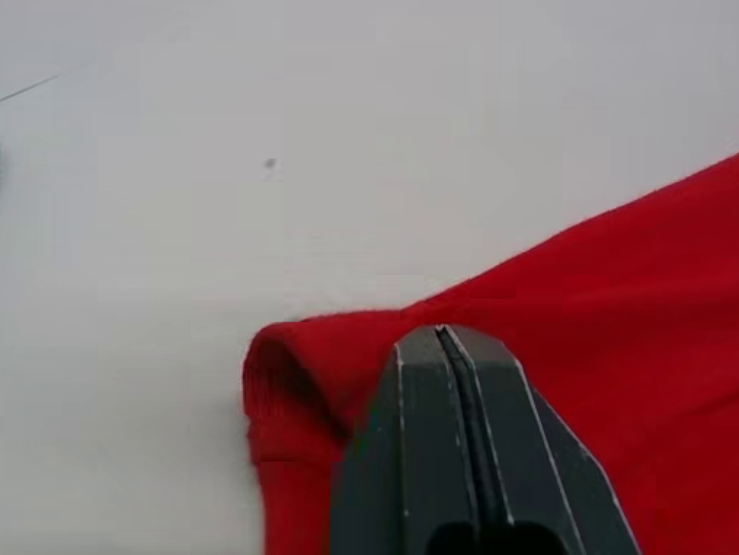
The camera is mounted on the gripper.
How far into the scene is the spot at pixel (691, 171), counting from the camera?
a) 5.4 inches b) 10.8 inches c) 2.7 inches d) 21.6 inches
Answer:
a
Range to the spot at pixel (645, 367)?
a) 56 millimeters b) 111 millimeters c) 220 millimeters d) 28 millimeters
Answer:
b
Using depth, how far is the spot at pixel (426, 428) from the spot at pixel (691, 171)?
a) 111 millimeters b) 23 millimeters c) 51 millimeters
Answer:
a
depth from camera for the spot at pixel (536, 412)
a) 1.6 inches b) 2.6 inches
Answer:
b
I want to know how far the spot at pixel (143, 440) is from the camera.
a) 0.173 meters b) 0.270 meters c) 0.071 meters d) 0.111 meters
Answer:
d
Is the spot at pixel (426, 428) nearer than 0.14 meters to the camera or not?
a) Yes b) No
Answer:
a
